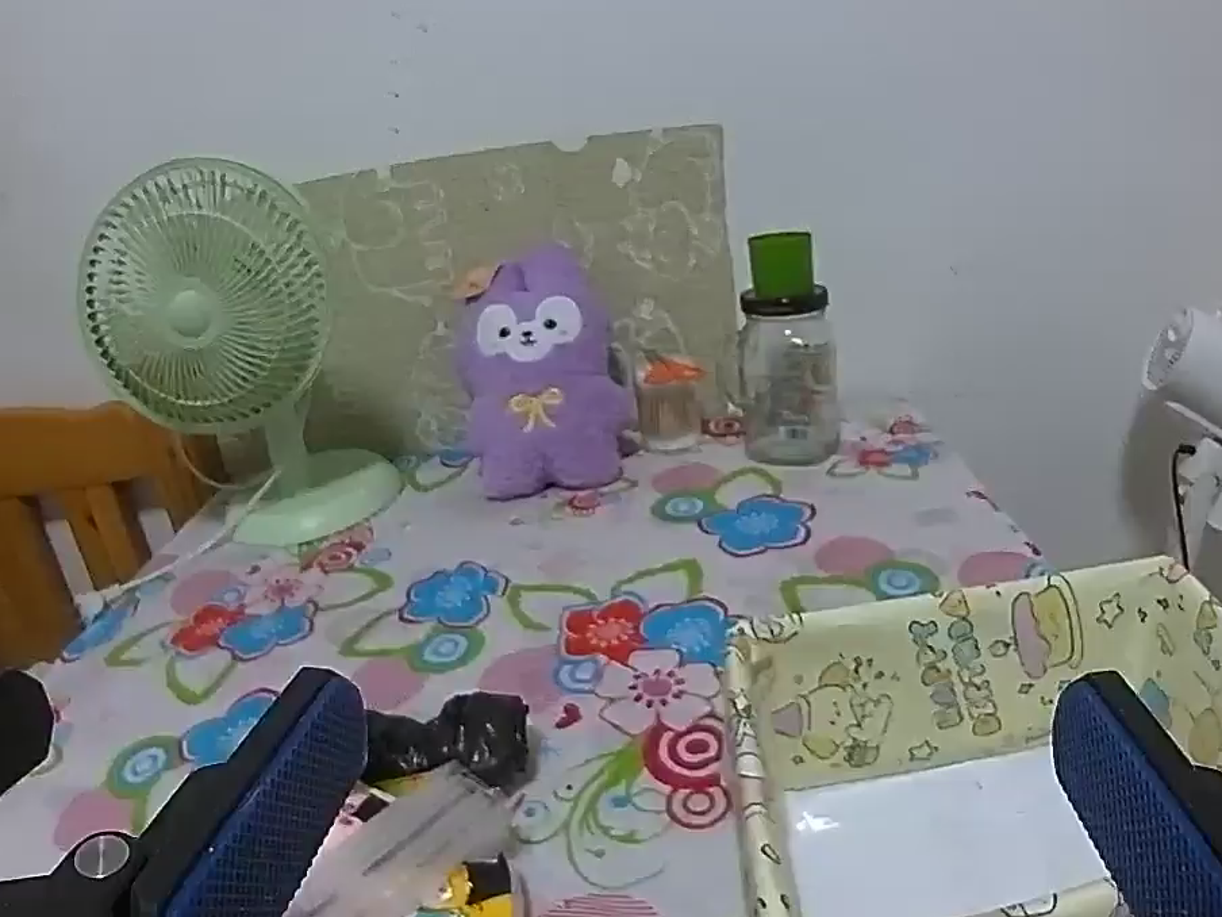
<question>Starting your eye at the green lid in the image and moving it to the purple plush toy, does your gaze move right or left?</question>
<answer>left</answer>
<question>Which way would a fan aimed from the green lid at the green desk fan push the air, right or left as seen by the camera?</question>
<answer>left</answer>
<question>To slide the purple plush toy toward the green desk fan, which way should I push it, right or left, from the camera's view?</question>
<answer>left</answer>
